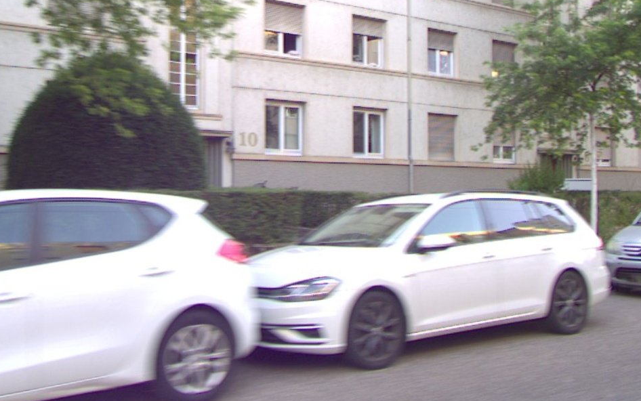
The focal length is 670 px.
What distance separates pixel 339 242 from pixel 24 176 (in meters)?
7.57

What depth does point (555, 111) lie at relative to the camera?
16.0 meters

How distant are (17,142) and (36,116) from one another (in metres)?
0.64

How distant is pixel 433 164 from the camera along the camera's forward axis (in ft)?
83.3

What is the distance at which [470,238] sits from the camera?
6569 mm

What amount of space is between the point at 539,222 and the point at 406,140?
17356 mm

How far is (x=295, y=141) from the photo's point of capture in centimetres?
2179

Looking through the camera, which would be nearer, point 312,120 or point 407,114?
point 312,120

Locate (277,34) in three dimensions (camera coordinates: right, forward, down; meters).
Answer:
(-1.41, 21.21, -5.10)

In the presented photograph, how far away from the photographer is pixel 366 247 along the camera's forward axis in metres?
5.89

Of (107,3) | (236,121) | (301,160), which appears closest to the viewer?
(107,3)

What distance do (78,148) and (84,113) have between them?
61 centimetres

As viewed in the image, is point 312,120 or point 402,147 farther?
point 402,147

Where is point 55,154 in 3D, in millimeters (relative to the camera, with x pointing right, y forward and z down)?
(-4632, 11156, -768)

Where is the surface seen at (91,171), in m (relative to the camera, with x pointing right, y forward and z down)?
(-3.97, 11.14, -0.49)

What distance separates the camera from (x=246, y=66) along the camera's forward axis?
20.2 m

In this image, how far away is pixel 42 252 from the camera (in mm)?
3994

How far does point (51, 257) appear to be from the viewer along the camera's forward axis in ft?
13.2

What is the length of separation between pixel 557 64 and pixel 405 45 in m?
8.92

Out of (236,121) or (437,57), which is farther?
(437,57)

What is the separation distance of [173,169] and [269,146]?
368 inches

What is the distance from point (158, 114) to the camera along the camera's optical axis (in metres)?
11.9

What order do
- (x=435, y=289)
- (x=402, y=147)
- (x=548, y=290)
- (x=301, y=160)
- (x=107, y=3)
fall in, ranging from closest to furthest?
(x=435, y=289) < (x=548, y=290) < (x=107, y=3) < (x=301, y=160) < (x=402, y=147)
